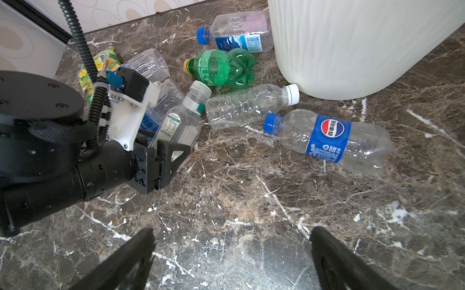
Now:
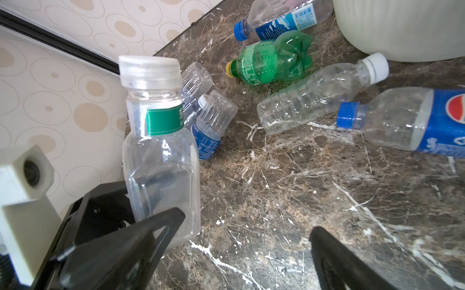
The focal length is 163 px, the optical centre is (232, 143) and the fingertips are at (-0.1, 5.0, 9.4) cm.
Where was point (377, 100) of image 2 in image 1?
[289, 115]
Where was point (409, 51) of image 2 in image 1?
[312, 88]
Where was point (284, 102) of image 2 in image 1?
[228, 104]
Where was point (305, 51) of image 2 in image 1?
[250, 69]
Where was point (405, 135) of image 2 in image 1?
[303, 144]
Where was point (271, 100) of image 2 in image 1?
[218, 99]
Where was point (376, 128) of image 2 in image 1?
[288, 137]
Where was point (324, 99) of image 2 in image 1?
[259, 109]
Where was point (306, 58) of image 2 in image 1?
[250, 74]
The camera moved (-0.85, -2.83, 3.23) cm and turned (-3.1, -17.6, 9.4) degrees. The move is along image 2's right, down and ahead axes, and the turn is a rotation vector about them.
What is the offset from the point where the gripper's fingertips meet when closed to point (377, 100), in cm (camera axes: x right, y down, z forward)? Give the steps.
In image 1: (289, 115)
Lens distortion: small
With the camera's turn undone = (289, 115) rotated by (3.1, 17.6, -9.4) degrees = (348, 85)
Parallax in x = 348 - 377 = -29 px
Pixels from centre = 348 - 232 = 116 px
Depth = (focal length · move right - pixels from centre · move ahead) / parallax = (163 · (-0.85) - 116 · 3.23) / (-29) = (-138.55 - 374.68) / (-29) = -513.23 / (-29) = 17.7 cm
Right of the camera ≈ 15.8 cm
Down from the camera ≈ -4.4 cm
Offset = (right, down, depth) - fingertips = (15.8, -4.4, 17.7) - (-0.1, 5.0, 9.4) = (15.9, -9.4, 8.3) cm
Between the fingers? no
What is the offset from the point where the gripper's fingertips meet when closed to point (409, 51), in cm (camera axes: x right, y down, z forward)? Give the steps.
In image 1: (312, 88)
Lens distortion: small
With the camera's turn undone = (312, 88) rotated by (3.1, 17.6, -9.4) degrees = (376, 43)
Parallax in x = 376 - 409 = -33 px
Pixels from centre = 376 - 232 = 144 px
Depth = (focal length · move right - pixels from centre · move ahead) / parallax = (163 · (-0.85) - 144 · 3.23) / (-33) = (-138.55 - 465.12) / (-33) = -603.67 / (-33) = 18.3 cm
Right of the camera ≈ 20.0 cm
Down from the camera ≈ -9.8 cm
Offset = (right, down, depth) - fingertips = (20.0, -9.8, 18.3) - (-0.1, 5.0, 9.4) = (20.1, -14.8, 8.9) cm
Between the fingers? no
